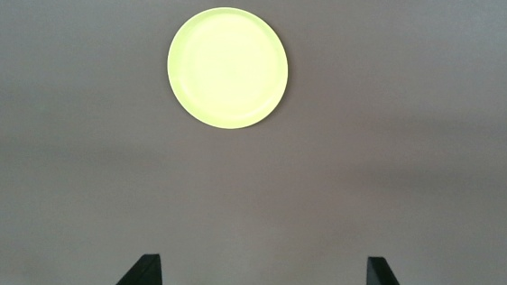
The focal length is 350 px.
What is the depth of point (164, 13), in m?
0.526
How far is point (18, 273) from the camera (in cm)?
66.3
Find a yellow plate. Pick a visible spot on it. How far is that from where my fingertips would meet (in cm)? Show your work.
Where the fingertips would meet: pixel (267, 265), depth ≈ 16.4 cm
Yellow plate: pixel (227, 58), depth ≈ 54.3 cm
Forward = object depth - fingertip depth = 54.3 - 16.4 = 37.9 cm
Right of the fingertips ≈ -8.8 cm
Down from the fingertips ≈ -18.5 cm
Straight-line distance = √(forward² + right² + down²) = √(37.9² + (-8.8)² + (-18.5)²) = 43.1 cm
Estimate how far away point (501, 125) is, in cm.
58.0
